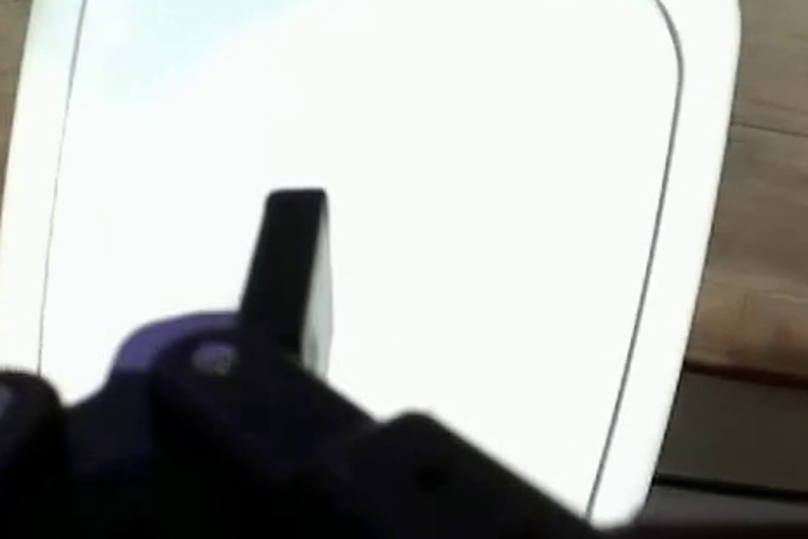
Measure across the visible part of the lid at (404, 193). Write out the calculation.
Actual size ≈ 25.8 cm
Edges: (65, 121), (652, 246)
Apparent size = √((652 - 65)² + (246 - 121)²) = 600 px
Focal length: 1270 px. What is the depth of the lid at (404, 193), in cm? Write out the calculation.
Depth = focal length × actual size / apparent size = 1270 × 25.8 / 600 = 54.6 cm
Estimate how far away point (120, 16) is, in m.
0.537
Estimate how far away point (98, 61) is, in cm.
54.3
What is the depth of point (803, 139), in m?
1.115
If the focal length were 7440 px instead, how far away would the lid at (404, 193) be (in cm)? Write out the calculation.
Depth = focal length × actual size / apparent size = 7440 × 25.8 / 600 = 319.9 cm
